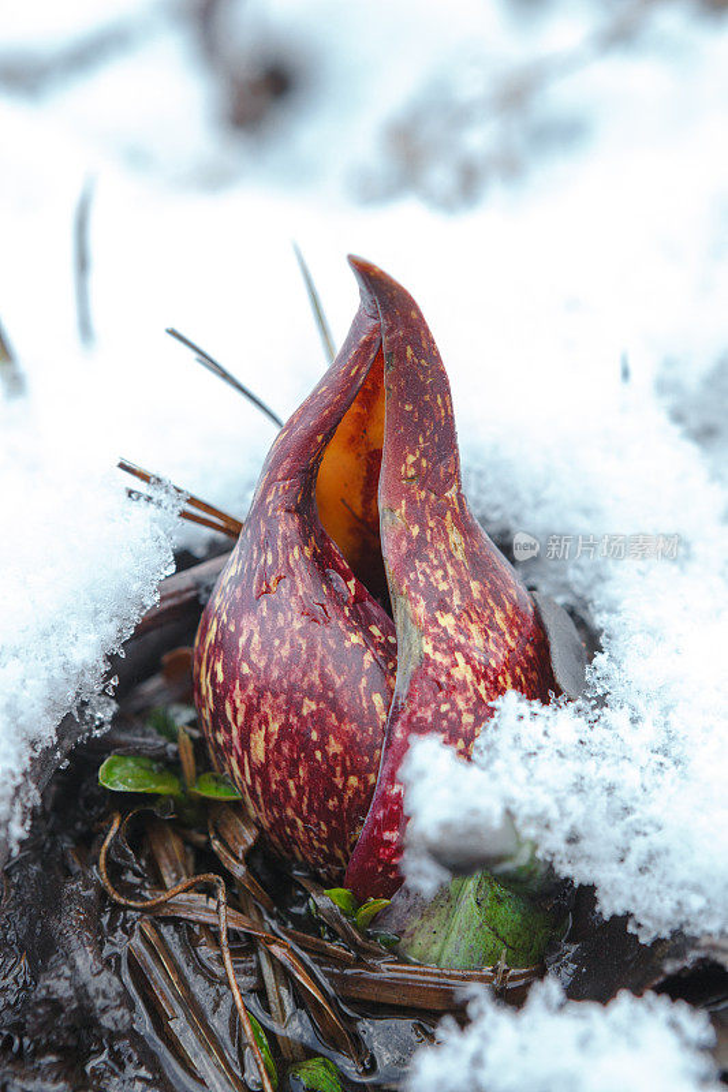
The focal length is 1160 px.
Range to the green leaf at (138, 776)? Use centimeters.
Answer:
22.3
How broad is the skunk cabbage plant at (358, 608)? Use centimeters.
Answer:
5.8
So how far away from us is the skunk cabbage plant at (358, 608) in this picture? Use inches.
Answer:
8.1
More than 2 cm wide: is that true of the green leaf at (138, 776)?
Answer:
no
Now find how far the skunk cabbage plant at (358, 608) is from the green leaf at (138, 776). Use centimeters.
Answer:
5.7
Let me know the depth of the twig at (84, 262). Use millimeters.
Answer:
311
